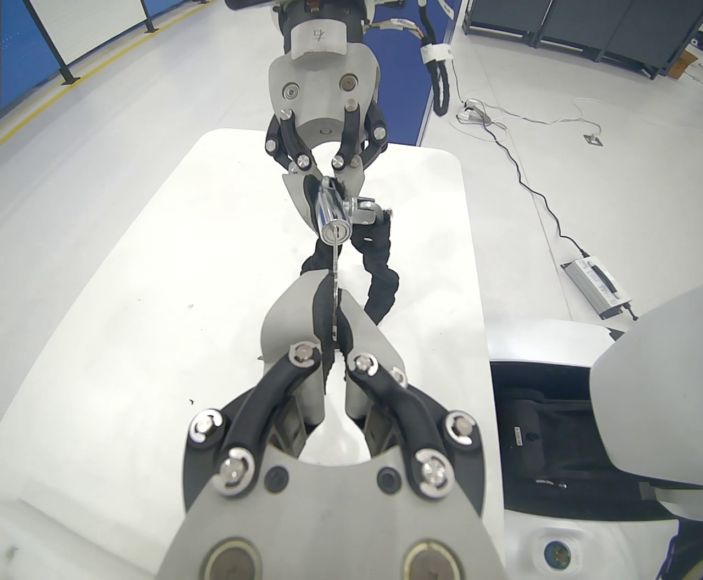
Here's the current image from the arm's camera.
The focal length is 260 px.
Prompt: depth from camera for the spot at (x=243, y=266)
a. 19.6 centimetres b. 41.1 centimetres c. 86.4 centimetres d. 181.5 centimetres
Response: b.

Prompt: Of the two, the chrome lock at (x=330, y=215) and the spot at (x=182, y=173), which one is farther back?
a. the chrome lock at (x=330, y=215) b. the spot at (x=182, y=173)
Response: b.

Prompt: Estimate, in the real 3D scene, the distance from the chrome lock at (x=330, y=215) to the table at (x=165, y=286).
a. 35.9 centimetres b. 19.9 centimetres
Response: a.

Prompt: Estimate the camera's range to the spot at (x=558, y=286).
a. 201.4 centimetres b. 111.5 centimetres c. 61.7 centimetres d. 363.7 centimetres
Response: b.

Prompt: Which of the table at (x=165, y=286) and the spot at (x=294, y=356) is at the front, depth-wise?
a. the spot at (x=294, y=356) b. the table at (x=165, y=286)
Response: a.

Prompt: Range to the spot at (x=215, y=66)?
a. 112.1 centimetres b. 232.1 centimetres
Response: b.

